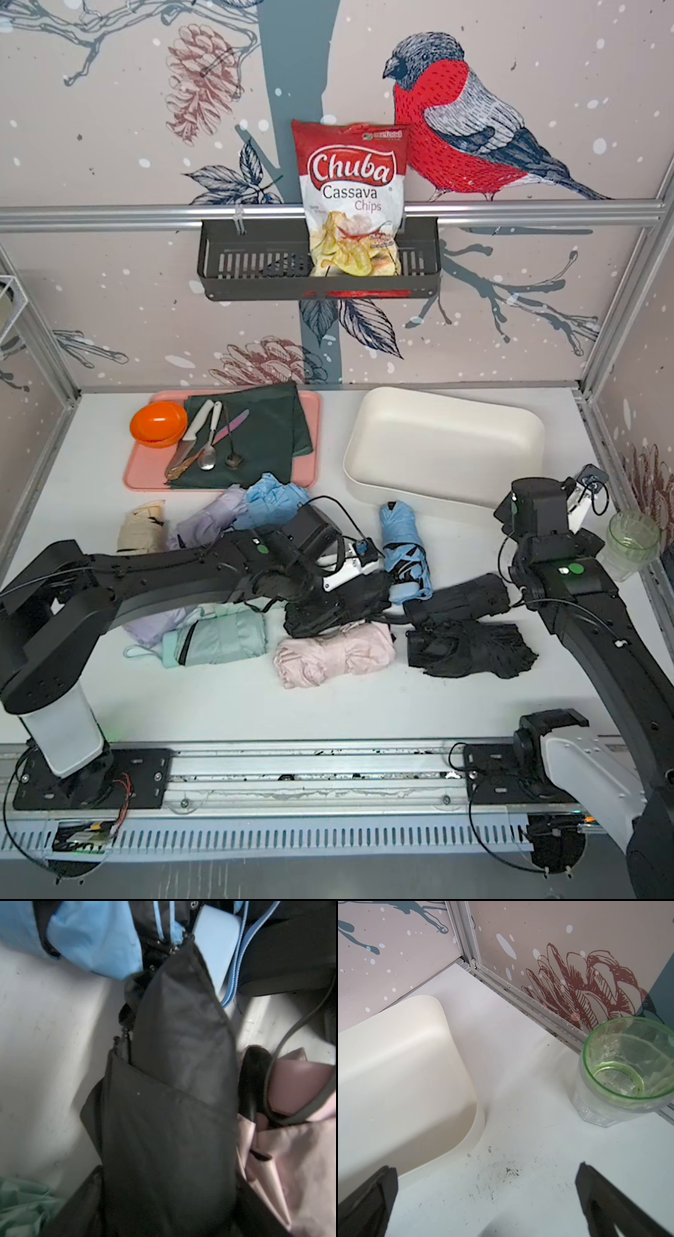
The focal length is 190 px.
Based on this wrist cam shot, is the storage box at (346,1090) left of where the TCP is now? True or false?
True
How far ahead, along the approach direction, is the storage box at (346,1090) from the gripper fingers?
About 234 millimeters
